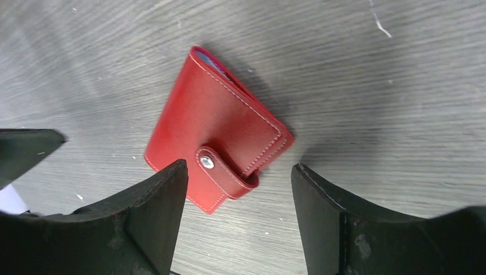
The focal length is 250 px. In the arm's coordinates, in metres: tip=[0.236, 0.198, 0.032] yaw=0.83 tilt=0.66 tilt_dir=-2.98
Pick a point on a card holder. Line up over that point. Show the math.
Card holder: at (218, 130)
Going straight down, the gripper lands at: (243, 163)
Offset right in the image ≈ -0.016 m
Offset up in the image ≈ 0.019 m
Image right, in the arm's axes = (cos(yaw), sin(yaw)) = (cos(0.83), sin(0.83)) = (0.675, 0.738)
Image up, in the arm's axes = (-sin(yaw), cos(yaw)) = (-0.738, 0.675)
Move = offset right × image right + offset up × image up = -0.016 × (0.675, 0.738) + 0.019 × (-0.738, 0.675) = (-0.025, 0.001) m
Goal = tip + move = (0.236, 0.198) + (-0.025, 0.001) = (0.211, 0.199) m
Distance to move = √((-0.025)² + 0.001²) = 0.025 m
Lined up before the move (within 0.02 m)? 0.025 ≥ 0.02, so no
